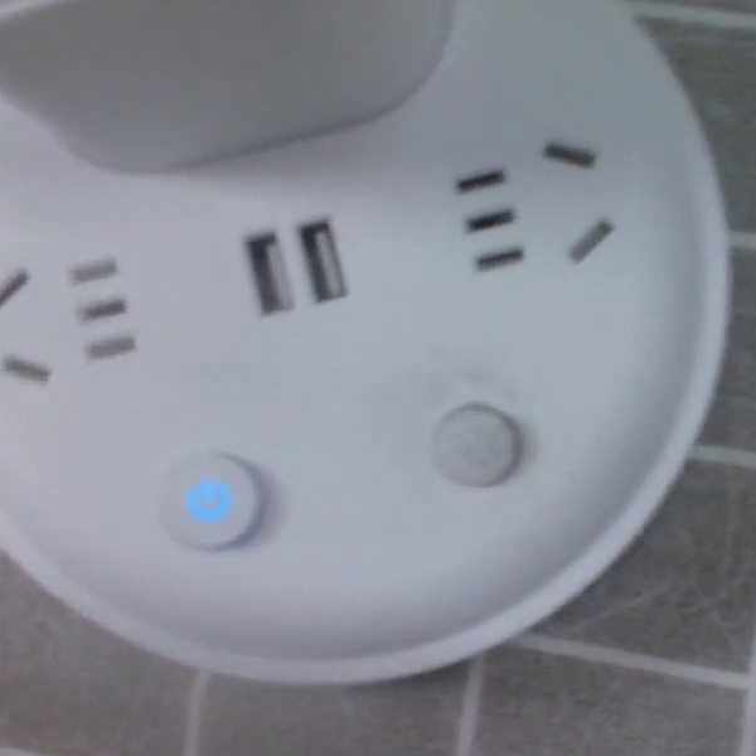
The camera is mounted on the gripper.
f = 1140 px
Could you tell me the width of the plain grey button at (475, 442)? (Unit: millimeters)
13 mm

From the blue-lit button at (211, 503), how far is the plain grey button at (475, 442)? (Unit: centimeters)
approx 4.1 cm

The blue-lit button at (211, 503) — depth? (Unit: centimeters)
17.3 cm from the camera.

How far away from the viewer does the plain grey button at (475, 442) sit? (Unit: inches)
Approximately 6.8 in.

